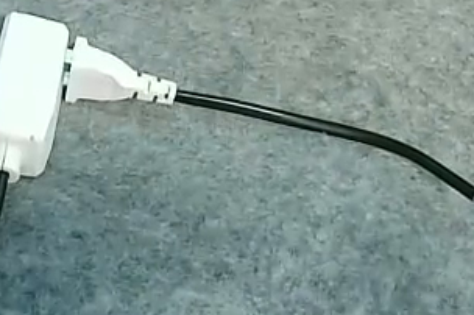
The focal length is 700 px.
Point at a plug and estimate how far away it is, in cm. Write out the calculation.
Location: (25, 80)
Edge pixels: (9, 176), (38, 18)
Apparent span = √((38 - 9)² + (176 - 18)²) = 161 px
True span ≈ 7.2 cm
Depth = focal length · true span / apparent span = 700 · 7.2 / 161 = 31.3 cm
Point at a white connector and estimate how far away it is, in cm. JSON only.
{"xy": [99, 75], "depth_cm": 30.9}
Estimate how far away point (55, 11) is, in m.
0.344
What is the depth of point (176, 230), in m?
0.302
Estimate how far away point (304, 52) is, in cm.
34.9
